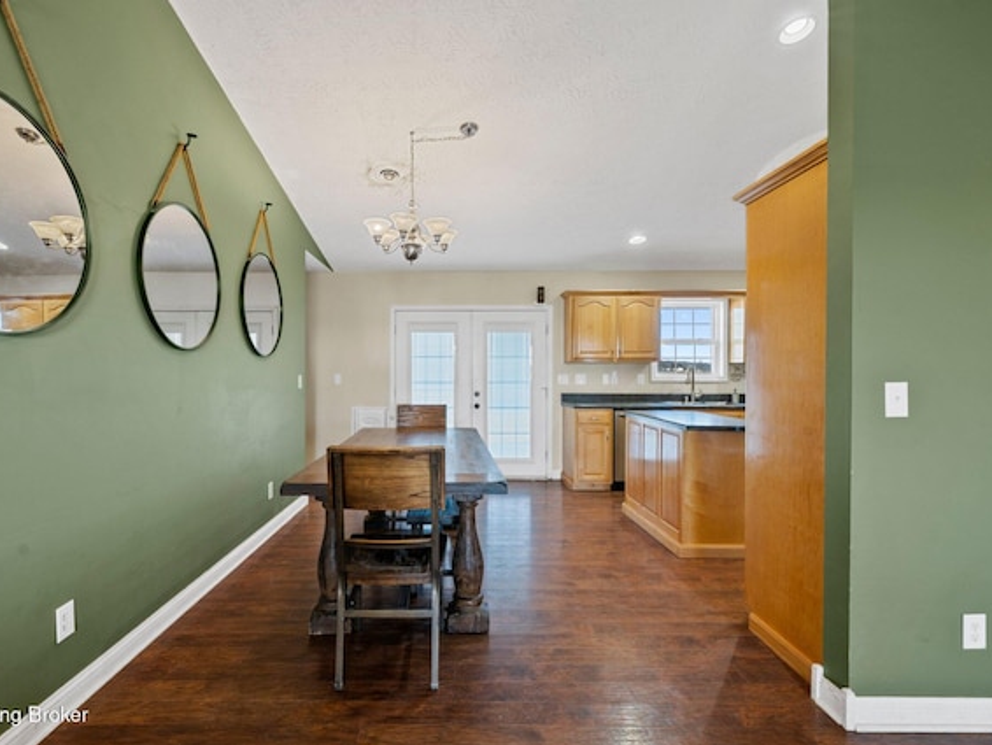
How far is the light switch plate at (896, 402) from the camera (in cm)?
149.8
